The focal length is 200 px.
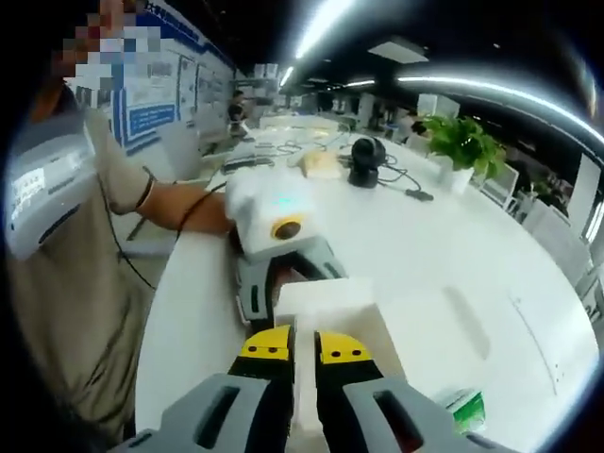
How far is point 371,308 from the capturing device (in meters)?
0.14

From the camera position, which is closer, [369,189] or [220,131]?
[369,189]

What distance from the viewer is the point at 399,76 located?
129.77 inches

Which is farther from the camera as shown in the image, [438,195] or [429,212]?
[438,195]

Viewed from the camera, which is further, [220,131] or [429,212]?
[220,131]

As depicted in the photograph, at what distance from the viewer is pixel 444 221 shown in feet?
1.41

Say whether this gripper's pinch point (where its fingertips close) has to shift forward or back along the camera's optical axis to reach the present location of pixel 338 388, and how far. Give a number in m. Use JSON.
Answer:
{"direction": "back", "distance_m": 0.072}

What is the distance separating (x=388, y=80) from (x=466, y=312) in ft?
17.45

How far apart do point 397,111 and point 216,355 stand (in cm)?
537.0

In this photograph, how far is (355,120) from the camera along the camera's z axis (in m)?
4.49

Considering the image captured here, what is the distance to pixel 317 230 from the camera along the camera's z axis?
19.3 cm

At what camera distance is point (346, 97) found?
13.791 feet

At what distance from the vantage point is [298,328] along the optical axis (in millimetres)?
124

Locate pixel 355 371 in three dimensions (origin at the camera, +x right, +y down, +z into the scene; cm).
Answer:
(1.8, 5.7, 6.6)

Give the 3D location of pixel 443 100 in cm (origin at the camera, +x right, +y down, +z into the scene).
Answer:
(306.0, -308.1, 314.5)

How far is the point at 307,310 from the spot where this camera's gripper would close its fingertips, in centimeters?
1.5

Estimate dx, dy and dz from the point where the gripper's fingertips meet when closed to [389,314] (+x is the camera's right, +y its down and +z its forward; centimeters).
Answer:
(4.6, 0.6, 0.4)

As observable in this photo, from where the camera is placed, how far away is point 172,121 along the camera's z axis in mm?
1800

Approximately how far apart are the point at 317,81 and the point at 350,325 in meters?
5.46

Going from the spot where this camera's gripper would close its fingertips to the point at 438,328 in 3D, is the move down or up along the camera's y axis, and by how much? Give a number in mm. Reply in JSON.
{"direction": "down", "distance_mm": 19}

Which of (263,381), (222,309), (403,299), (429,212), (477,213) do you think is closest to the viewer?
(263,381)

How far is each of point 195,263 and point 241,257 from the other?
112 millimetres

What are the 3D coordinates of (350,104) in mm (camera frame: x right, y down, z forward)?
(983, -3268, 4282)

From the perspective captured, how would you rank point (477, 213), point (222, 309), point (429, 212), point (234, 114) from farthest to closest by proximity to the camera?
1. point (234, 114)
2. point (477, 213)
3. point (429, 212)
4. point (222, 309)

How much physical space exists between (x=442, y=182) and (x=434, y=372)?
784 millimetres

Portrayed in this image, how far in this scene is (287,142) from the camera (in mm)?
914

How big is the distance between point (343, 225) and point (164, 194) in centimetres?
33.8
